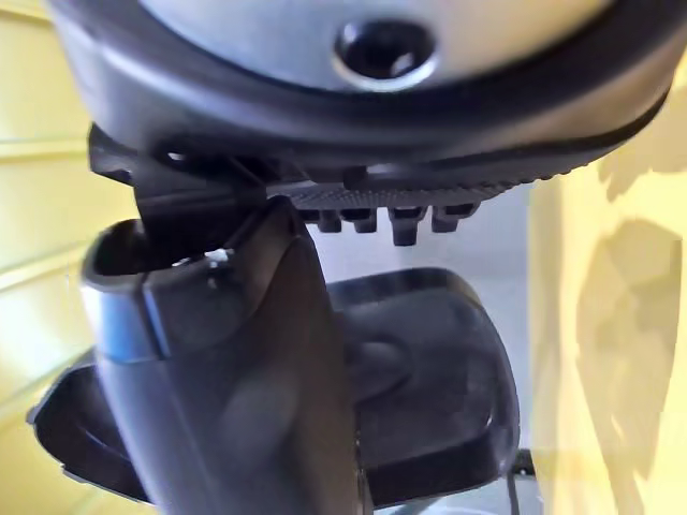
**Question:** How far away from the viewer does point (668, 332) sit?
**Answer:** roughly 5.8 in

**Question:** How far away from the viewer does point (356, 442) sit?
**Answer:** roughly 3.7 in

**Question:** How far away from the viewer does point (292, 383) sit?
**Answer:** roughly 2.5 in

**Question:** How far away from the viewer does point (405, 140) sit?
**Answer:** roughly 2.0 in

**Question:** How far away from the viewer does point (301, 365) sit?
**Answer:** roughly 2.6 in

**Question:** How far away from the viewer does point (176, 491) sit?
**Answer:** roughly 2.4 in

